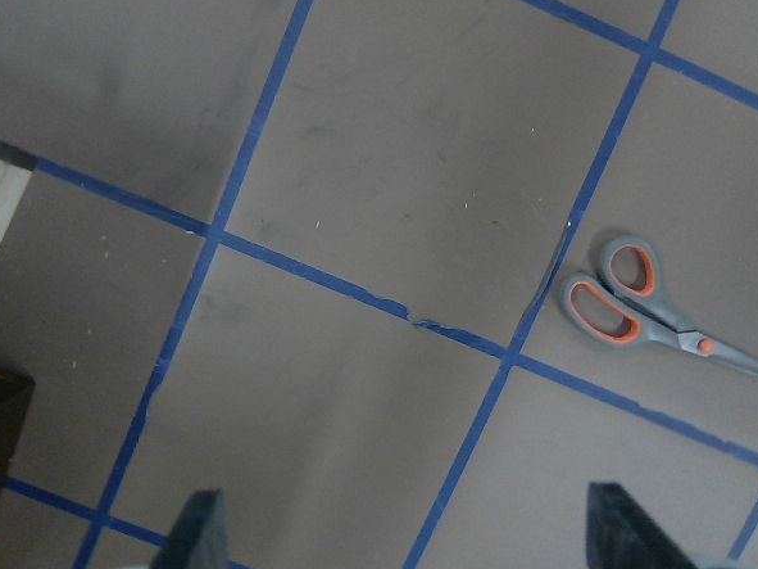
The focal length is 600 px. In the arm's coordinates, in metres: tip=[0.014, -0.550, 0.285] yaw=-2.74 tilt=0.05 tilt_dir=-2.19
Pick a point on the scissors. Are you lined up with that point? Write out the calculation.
Scissors: at (653, 319)
Spot straight below the gripper: (362, 330)
Offset right in the picture ~ 0.217 m
Offset up in the picture ~ 0.002 m
Picture right, in the arm's axes = (cos(yaw), sin(yaw)) = (cos(-2.74), sin(-2.74)) = (-0.920, -0.391)
Picture up, in the arm's axes = (-sin(yaw), cos(yaw)) = (0.391, -0.920)
Move = offset right * picture right + offset up * picture up = 0.217 * (-0.920, -0.391) + 0.002 * (0.391, -0.920) = (-0.199, -0.087) m
Target = tip + move = (0.014, -0.550) + (-0.199, -0.087) = (-0.185, -0.637) m
Distance to move = sqrt((-0.199)**2 + (-0.087)**2) = 0.217 m
Lined up (within 0.02 m)? 0.217 >= 0.02, so no
